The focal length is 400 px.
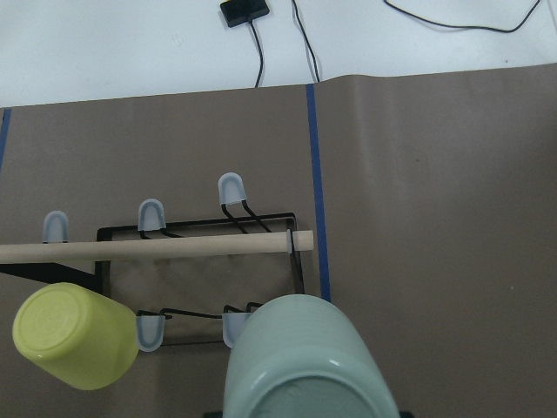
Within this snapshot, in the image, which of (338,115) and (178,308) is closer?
(178,308)

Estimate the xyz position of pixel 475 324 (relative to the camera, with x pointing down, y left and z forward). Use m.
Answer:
(0.119, -0.206, 0.421)

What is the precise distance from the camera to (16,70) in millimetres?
600

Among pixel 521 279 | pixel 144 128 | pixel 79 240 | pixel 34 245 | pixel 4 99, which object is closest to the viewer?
pixel 34 245

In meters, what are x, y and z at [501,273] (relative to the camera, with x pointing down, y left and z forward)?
(0.068, -0.240, 0.434)

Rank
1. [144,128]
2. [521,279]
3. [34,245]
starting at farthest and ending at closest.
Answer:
[144,128] → [521,279] → [34,245]

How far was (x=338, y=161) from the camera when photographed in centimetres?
48.3

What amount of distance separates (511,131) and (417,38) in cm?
18.5

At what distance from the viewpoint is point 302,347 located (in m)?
0.13

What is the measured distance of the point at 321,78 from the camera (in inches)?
22.03

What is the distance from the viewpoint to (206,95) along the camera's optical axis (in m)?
0.52

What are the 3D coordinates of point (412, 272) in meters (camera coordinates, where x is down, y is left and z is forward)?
(0.067, -0.146, 0.441)

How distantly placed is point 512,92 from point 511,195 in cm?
13.5

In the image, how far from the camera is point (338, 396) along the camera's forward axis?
0.12 metres

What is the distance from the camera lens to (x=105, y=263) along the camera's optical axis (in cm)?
46.1

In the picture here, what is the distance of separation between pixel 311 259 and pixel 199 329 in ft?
0.47

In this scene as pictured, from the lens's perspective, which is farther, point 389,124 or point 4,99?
point 4,99

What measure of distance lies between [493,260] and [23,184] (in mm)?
561

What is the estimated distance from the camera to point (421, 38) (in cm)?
55.9

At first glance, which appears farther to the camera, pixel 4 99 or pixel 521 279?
pixel 4 99

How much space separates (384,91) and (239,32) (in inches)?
9.59

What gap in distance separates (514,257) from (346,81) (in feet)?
0.93

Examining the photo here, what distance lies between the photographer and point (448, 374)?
0.41 metres
